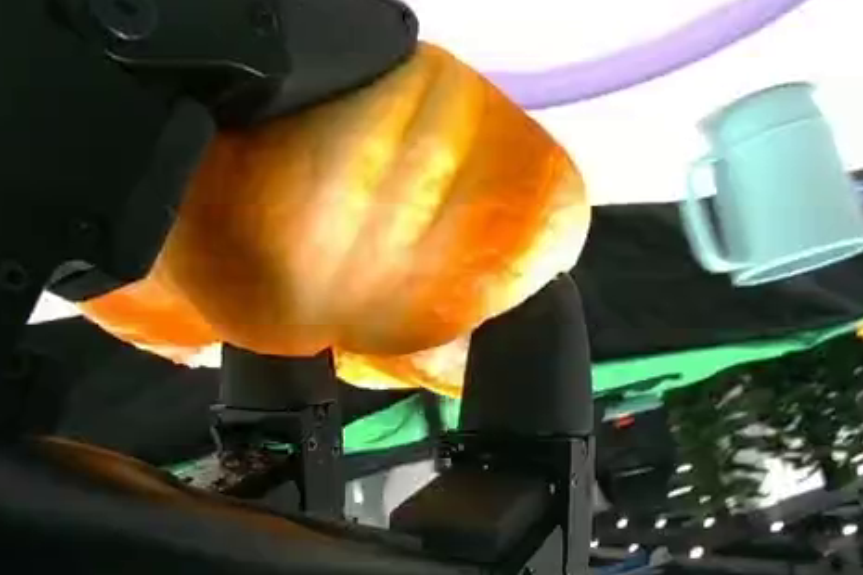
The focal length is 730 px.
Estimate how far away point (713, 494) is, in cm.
424.3
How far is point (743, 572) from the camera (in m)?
4.709
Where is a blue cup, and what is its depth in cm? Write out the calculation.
Position in the image: (795, 217)
Opposite edges: (724, 108), (800, 273)
Apparent span = √((800 − 724)² + (273 − 108)²) = 182 px
Physical span ≈ 10.5 cm
Depth = focal length × physical span / apparent span = 730 × 10.5 / 182 = 42.1 cm
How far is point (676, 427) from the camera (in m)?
4.263
